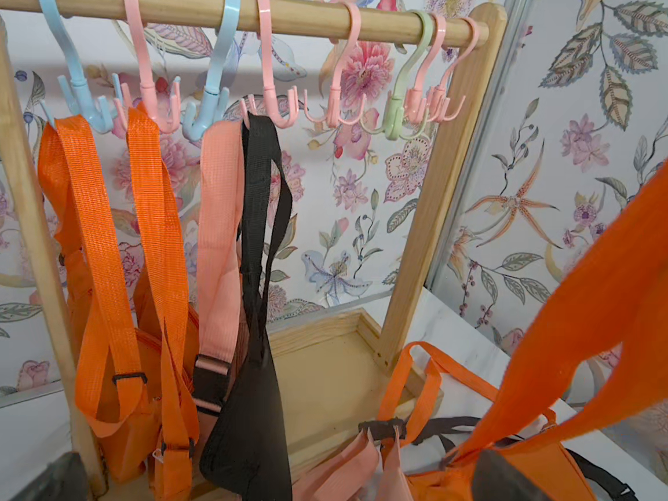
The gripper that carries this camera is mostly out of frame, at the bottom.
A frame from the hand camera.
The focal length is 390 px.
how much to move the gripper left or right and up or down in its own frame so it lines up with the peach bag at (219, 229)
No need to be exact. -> left 6 cm; down 7 cm
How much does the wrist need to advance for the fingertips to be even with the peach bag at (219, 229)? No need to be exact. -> roughly 30 cm
